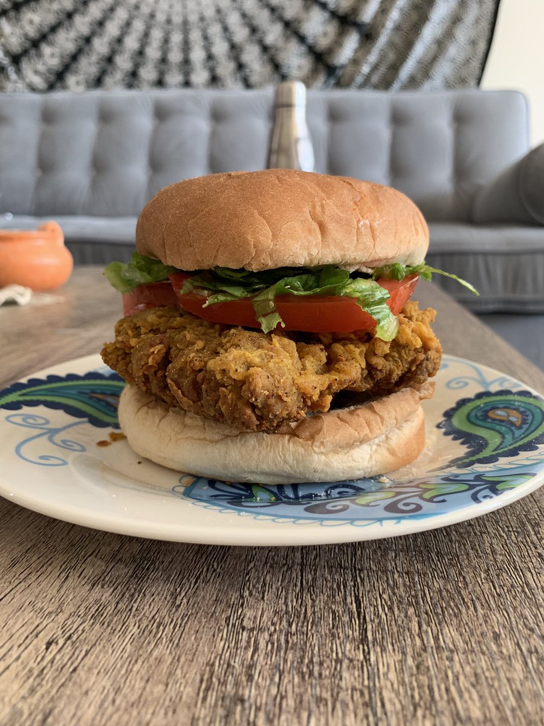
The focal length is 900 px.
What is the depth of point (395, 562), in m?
0.269
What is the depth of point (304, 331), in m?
0.329
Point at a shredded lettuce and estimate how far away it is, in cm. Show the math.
Location: (278, 287)
Opposite edges: (104, 272), (475, 293)
Span in the image = √((475 - 104)² + (293 - 272)²) = 372 px
Actual span ≈ 13.5 cm
Depth = focal length · actual span / span in the image = 900 · 13.5 / 372 = 32.7 cm
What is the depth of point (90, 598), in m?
0.252
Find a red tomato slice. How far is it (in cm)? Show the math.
Location: (297, 309)
Opposite edges: (184, 307), (404, 305)
Span in the image = √((404 - 184)² + (307 - 305)²) = 220 px
Actual span ≈ 7.9 cm
Depth = focal length · actual span / span in the image = 900 · 7.9 / 220 = 32.3 cm
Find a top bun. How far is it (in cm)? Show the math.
Location: (280, 221)
Opposite edges: (138, 221), (425, 225)
Span in the image = √((425 - 138)² + (225 - 221)²) = 287 px
Actual span ≈ 10.4 cm
Depth = focal length · actual span / span in the image = 900 · 10.4 / 287 = 32.6 cm
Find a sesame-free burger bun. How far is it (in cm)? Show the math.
Location: (282, 451)
Opposite edges: (130, 440), (424, 440)
Span in the image = 424 - 130 = 294 px
Actual span ≈ 10.5 cm
Depth = focal length · actual span / span in the image = 900 · 10.5 / 294 = 32.1 cm
